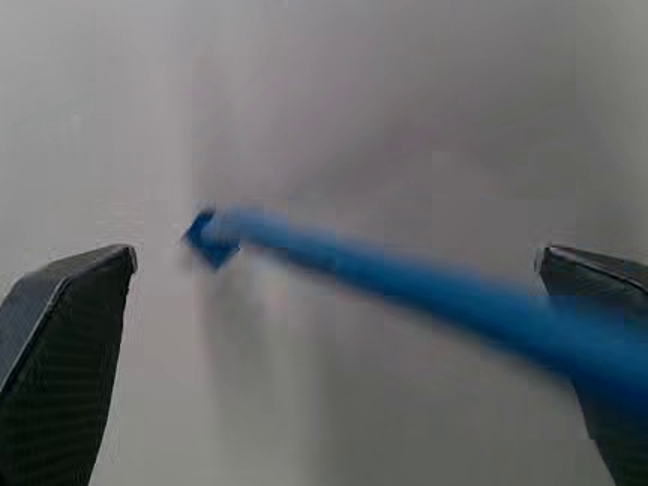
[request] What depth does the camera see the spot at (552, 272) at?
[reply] About 9.0 cm from the camera.
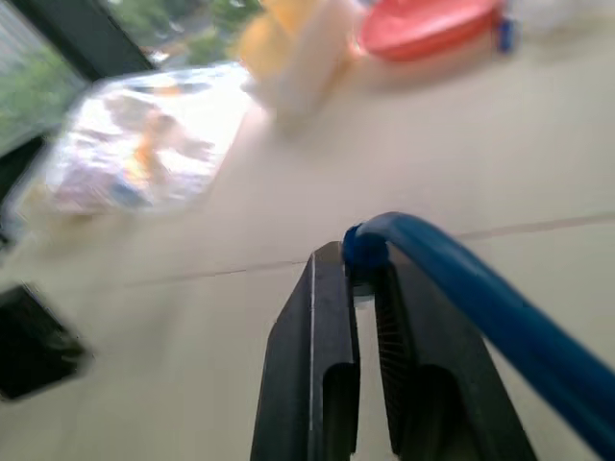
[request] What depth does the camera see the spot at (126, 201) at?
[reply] About 42.6 cm from the camera.
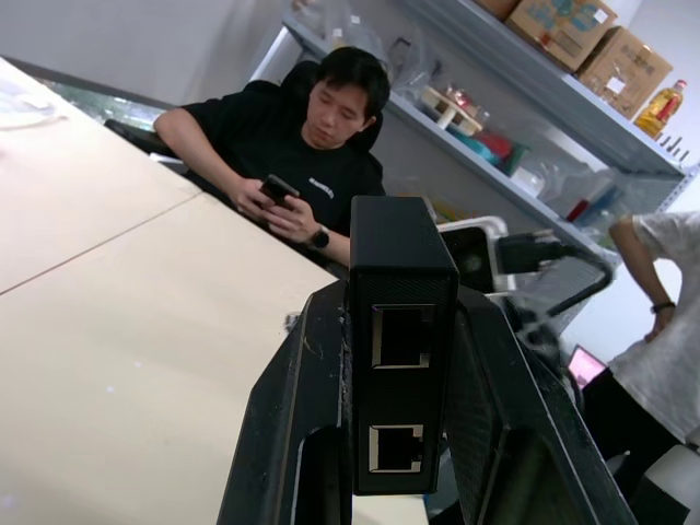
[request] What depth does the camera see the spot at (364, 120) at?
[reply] About 112.4 cm from the camera.
